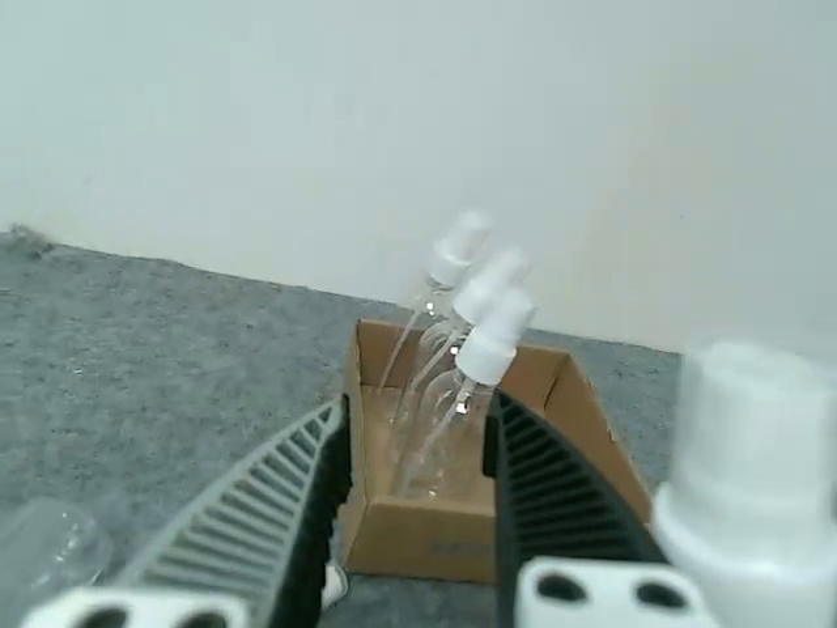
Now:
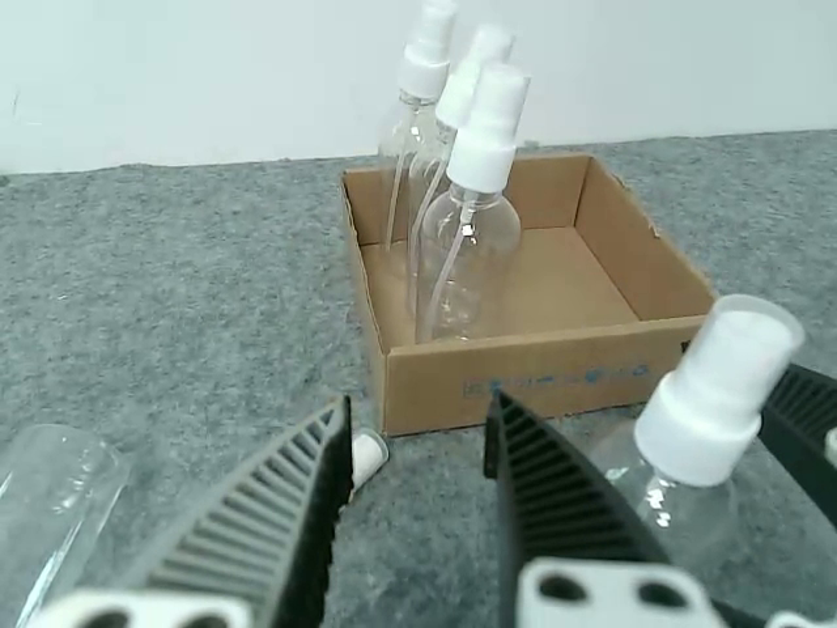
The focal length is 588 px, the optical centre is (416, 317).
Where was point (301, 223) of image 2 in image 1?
[305, 349]
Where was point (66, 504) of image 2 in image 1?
[42, 579]
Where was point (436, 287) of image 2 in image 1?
[422, 448]
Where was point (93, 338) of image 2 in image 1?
[98, 418]
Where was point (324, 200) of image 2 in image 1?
[328, 332]
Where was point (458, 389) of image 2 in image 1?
[422, 543]
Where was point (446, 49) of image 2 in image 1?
[472, 252]
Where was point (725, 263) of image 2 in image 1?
[666, 472]
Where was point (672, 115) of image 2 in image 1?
[640, 328]
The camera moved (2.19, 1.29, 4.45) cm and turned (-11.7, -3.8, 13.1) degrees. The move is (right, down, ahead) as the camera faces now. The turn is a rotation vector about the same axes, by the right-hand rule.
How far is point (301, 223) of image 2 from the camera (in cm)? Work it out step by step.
In image 1: (305, 349)
Lens distortion: small
Corrected for the turn = (305, 349) rotated by (11.7, 3.8, -13.1) degrees = (341, 249)
Parallax in x = 341 − 301 = 40 px
Pixels from centre = 341 − 416 = -75 px
Depth = (focal length × move right − pixels from centre × move ahead) / parallax = (588 × 2.19 − (-75) × 4.45) / 40 = (1287.72 − (-333.75)) / 40 = 1621.47 / 40 = 40.5 cm
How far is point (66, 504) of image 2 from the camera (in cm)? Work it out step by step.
In image 1: (42, 579)
Lens distortion: small
Corrected for the turn = (42, 579) rotated by (11.7, 3.8, -13.1) degrees = (168, 504)
Parallax in x = 168 − 66 = 102 px
Pixels from centre = 168 − 416 = -248 px
Depth = (focal length × move right − pixels from centre × move ahead) / parallax = (588 × 2.19 − (-248) × 4.45) / 102 = (1287.72 − (-1103.6)) / 102 = 2391.32 / 102 = 23.4 cm
